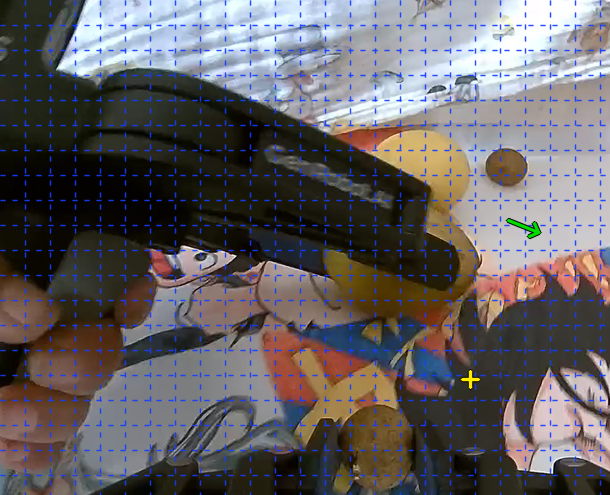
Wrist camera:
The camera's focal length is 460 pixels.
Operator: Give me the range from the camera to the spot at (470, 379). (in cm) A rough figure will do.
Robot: 18
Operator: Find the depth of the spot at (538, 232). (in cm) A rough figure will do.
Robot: 26
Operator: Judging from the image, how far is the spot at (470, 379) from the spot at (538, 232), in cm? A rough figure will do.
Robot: 13
